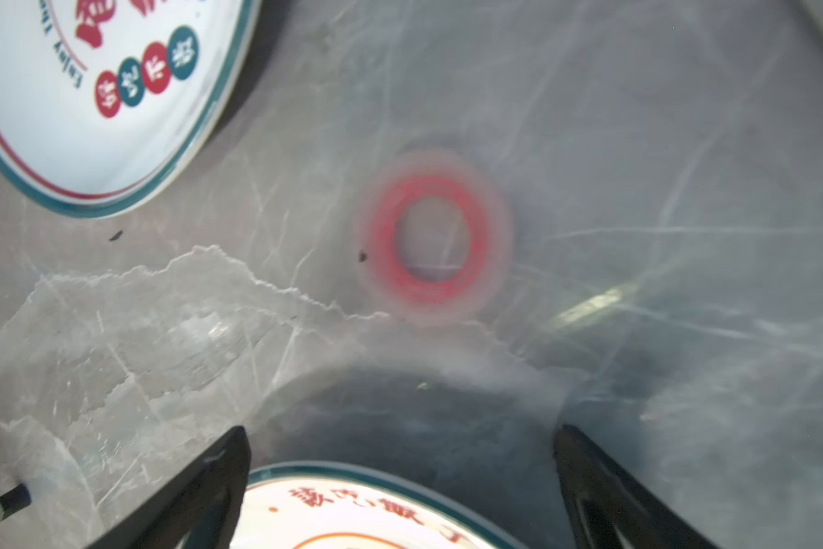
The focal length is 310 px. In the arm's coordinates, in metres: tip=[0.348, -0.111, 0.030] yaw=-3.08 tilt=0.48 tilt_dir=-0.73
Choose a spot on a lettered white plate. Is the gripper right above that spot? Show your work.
Lettered white plate: at (105, 81)
Spot straight below the gripper: (416, 406)
Gap right in the image ≈ -0.145 m
Gap up in the image ≈ 0.121 m
Image right, in the arm's axes = (cos(yaw), sin(yaw)) = (cos(-3.08), sin(-3.08)) = (-0.998, -0.062)
Image up, in the arm's axes = (-sin(yaw), cos(yaw)) = (0.062, -0.998)
Move = gap right · image right + gap up · image up = -0.145 · (-0.998, -0.062) + 0.121 · (0.062, -0.998) = (0.152, -0.112) m
Target = tip + move = (0.348, -0.111) + (0.152, -0.112) = (0.500, -0.223) m
Distance to move = √(0.152² + (-0.112)²) = 0.189 m
Lined up (within 0.02 m)? 0.189 ≥ 0.02, so no
